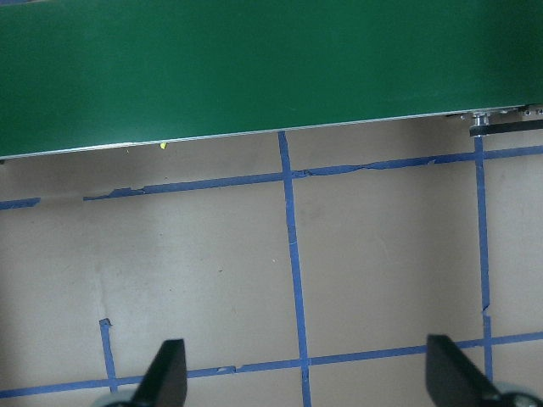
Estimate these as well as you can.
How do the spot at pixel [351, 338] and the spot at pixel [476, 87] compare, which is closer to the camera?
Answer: The spot at pixel [476, 87]
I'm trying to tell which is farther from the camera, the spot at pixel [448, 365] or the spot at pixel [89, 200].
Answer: The spot at pixel [89, 200]
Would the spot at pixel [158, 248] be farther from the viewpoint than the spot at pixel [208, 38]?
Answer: Yep
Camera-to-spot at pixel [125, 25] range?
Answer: 39.3 centimetres
